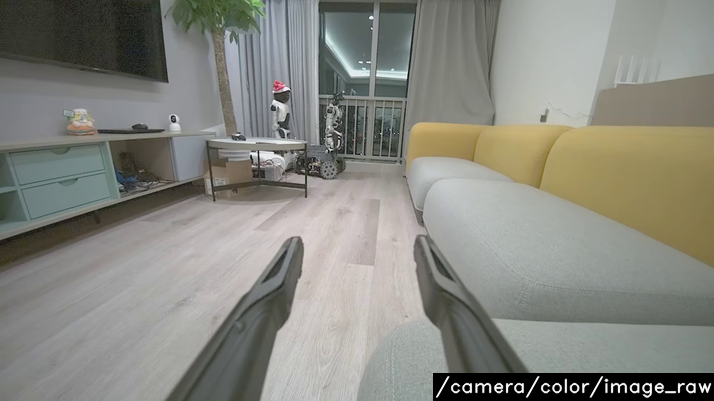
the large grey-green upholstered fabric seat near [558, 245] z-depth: 68 cm
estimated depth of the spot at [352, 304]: 100 cm
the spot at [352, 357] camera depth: 77 cm
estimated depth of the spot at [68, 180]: 131 cm
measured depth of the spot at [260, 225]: 172 cm
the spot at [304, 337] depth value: 84 cm
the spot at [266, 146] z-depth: 215 cm
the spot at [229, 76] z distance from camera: 297 cm
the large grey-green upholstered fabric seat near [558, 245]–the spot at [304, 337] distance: 73 cm
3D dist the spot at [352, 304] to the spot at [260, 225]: 95 cm
